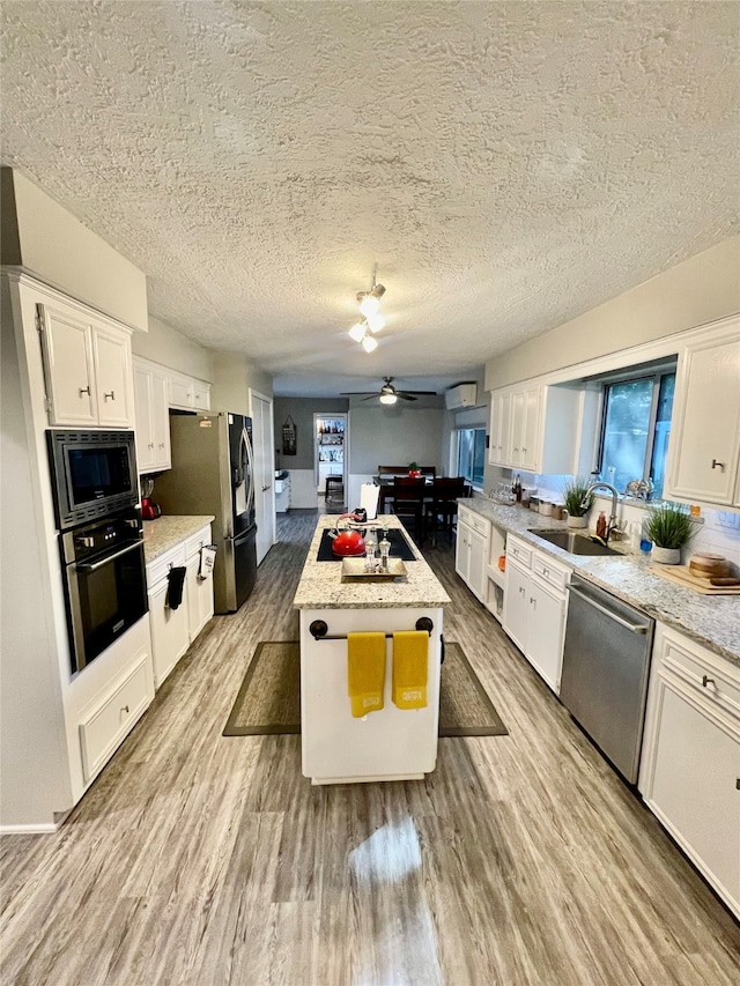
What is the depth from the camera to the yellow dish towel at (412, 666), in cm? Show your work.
Edge pixels: (410, 631), (410, 709)
Actual span parallel to the image plane: about 33.9 cm
Span in the image = 709 - 631 = 78 px
Focal length: about 390 px
Distance from the camera = focal length * actual span / span in the image = 390 * 33.9 / 78 = 169.5 cm
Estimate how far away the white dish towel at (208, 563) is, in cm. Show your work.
Edge pixels: (208, 545), (204, 580)
Actual span parallel to the image plane: about 28.4 cm
Span in the image = sqrt((208 - 204)^2 + (580 - 545)^2) = 35 px
Distance from the camera = focal length * actual span / span in the image = 390 * 28.4 / 35 = 316.5 cm
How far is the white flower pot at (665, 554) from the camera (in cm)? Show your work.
Edge pixels: (650, 552), (681, 559)
Actual span parallel to the image plane: about 17.8 cm
Span in the image = sqrt((681 - 650)^2 + (559 - 552)^2) = 32 px
Distance from the camera = focal length * actual span / span in the image = 390 * 17.8 / 32 = 216.9 cm
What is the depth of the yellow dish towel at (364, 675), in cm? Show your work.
Edge pixels: (365, 632), (365, 716)
Actual span parallel to the image plane: about 35.9 cm
Span in the image = 716 - 632 = 84 px
Distance from the camera = focal length * actual span / span in the image = 390 * 35.9 / 84 = 166.7 cm
